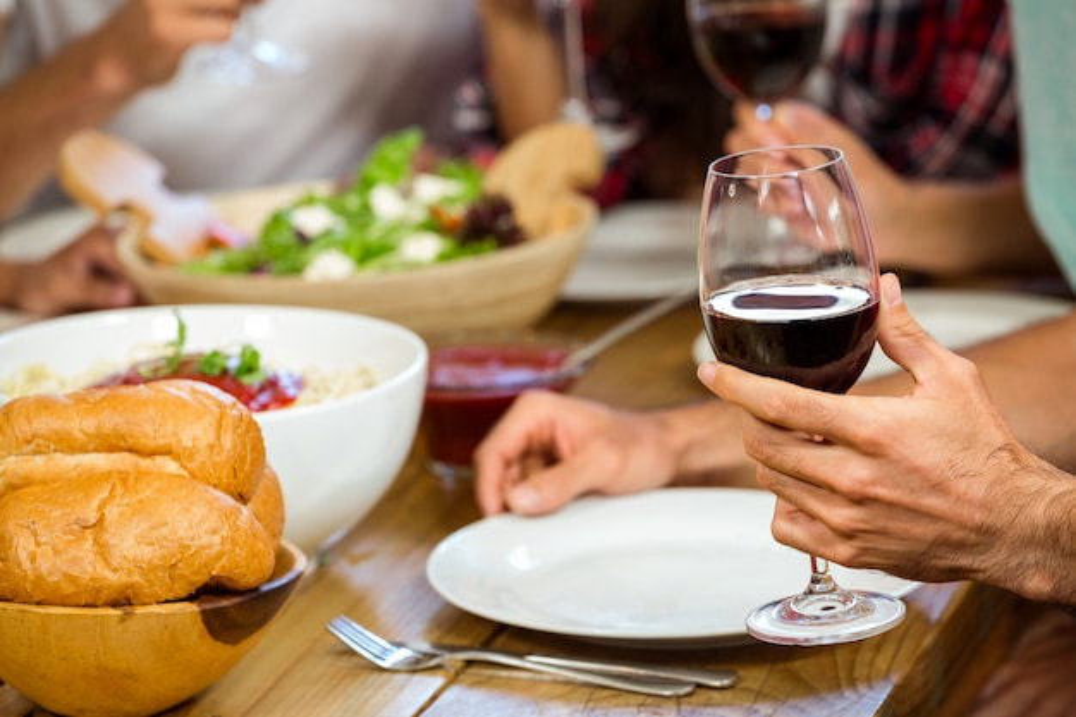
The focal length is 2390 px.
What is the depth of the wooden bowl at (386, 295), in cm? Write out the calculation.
Opposite edges: (118, 244), (573, 268)
Real span: about 30.9 cm
Span in pixels = sqrt((573 - 118)^2 + (268 - 244)^2) = 456 px
Depth = focal length * real span / span in pixels = 2390 * 30.9 / 456 = 162.0 cm
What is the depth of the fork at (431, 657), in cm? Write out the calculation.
Opposite edges: (326, 625), (687, 694)
Real span: about 18.0 cm
Span in pixels = sqrt((687 - 326)^2 + (694 - 625)^2) = 368 px
Depth = focal length * real span / span in pixels = 2390 * 18.0 / 368 = 116.9 cm
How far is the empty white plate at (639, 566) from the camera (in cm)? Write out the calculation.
Opposite edges: (425, 566), (809, 566)
Real span: about 20.3 cm
Span in pixels = 809 - 425 = 384 px
Depth = focal length * real span / span in pixels = 2390 * 20.3 / 384 = 126.3 cm
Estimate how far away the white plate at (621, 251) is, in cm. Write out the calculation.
Opposite edges: (566, 281), (697, 281)
Real span: about 11.4 cm
Span in pixels = 697 - 566 = 131 px
Depth = focal length * real span / span in pixels = 2390 * 11.4 / 131 = 208.0 cm
